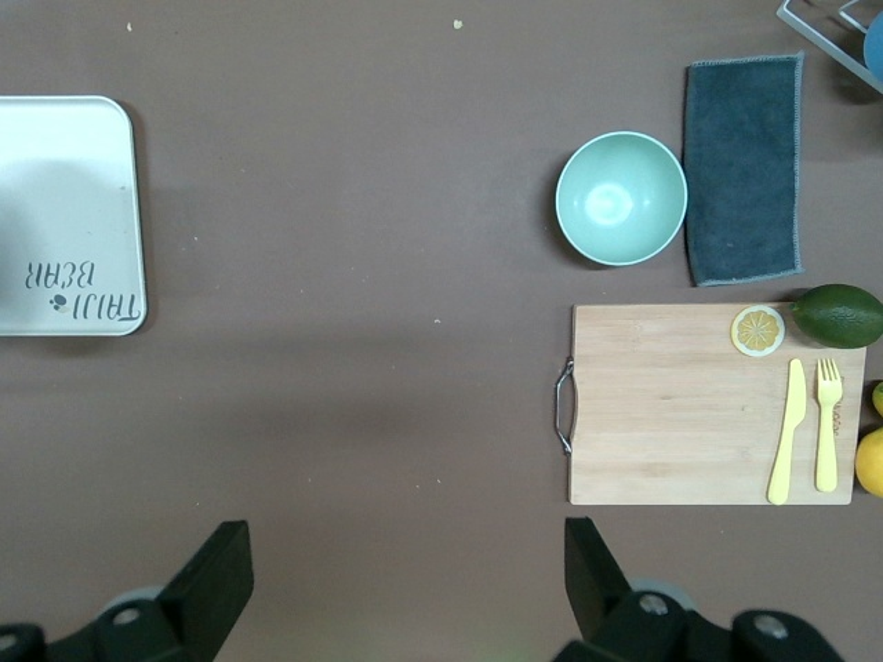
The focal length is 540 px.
need width of the round mint-green bowl @ (621, 196)
Tell me briefly.
Maybe 13.0 cm.
